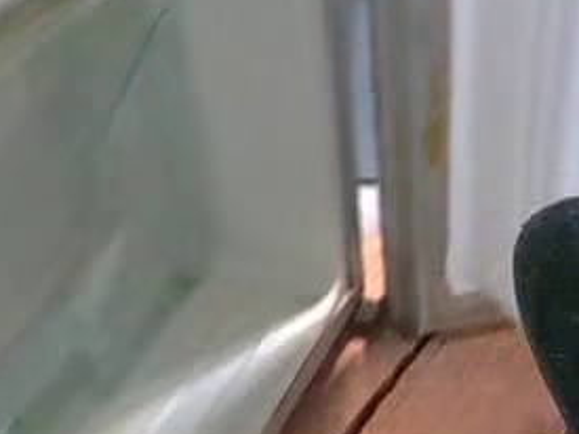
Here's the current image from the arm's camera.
point <327, 392> distance from lens (cm) = 54.2
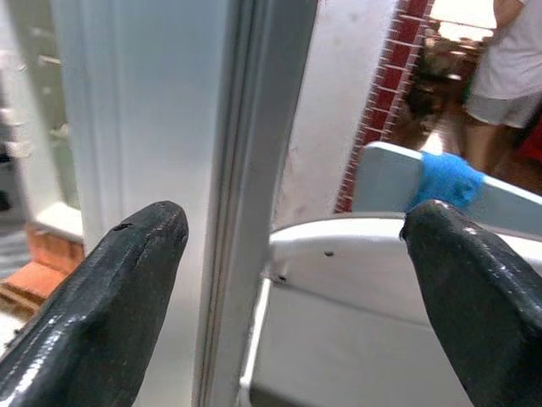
point <258, 64> distance from lens (cm) = 15.0
